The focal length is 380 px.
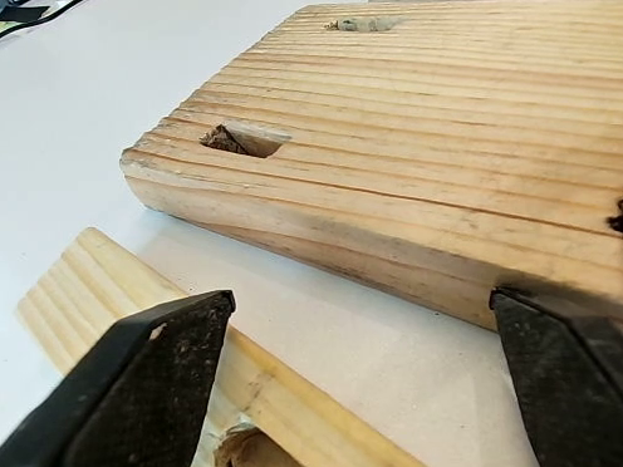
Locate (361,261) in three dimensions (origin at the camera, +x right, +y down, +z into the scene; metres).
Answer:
(0.015, 0.009, 0.115)

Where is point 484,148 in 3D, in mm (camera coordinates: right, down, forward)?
(52, -25, 113)

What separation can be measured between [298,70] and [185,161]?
63mm

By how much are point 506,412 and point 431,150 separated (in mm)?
78

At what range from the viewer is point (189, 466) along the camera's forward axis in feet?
0.238

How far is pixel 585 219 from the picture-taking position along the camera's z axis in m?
0.087

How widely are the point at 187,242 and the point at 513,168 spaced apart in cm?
12.5

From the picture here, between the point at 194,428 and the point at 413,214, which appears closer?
the point at 194,428

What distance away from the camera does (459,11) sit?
0.186 meters

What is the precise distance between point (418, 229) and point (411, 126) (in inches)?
1.87

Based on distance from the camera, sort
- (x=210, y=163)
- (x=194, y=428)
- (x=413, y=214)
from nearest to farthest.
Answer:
(x=194, y=428)
(x=413, y=214)
(x=210, y=163)

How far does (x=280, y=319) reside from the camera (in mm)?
126

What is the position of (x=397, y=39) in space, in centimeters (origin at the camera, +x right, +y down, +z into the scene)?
(4.0, -8.8, 18.3)

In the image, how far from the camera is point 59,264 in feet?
0.512

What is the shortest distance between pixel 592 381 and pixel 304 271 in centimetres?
9.6

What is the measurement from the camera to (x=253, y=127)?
159 millimetres

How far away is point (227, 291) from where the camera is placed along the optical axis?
0.093 metres

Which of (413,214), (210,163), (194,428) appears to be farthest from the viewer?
(210,163)

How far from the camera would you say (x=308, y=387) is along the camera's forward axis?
0.293 feet

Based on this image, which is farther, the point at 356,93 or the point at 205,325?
the point at 356,93

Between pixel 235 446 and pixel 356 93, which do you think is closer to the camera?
pixel 235 446

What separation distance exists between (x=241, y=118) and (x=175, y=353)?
113mm

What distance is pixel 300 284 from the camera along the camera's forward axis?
0.133 m
